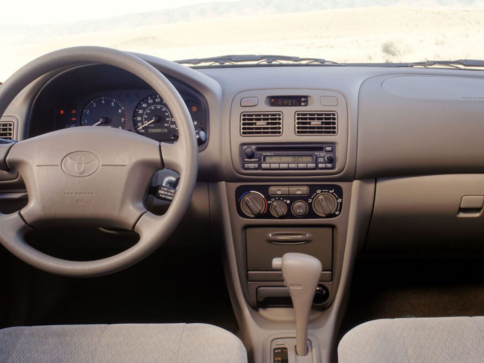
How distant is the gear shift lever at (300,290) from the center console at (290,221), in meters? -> Between the center console at (290,221) and the gear shift lever at (300,290), the distance is 0.187 m.
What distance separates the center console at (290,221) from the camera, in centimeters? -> The center console at (290,221) has a depth from the camera of 127.3 cm.
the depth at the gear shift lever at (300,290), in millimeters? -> The gear shift lever at (300,290) sits 1142 mm from the camera.
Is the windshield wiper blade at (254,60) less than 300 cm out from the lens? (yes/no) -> Yes
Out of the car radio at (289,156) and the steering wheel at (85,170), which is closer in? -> Depth-wise, of the car radio at (289,156) and the steering wheel at (85,170), the nearer is the steering wheel.
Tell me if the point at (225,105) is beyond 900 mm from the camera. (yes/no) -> Yes
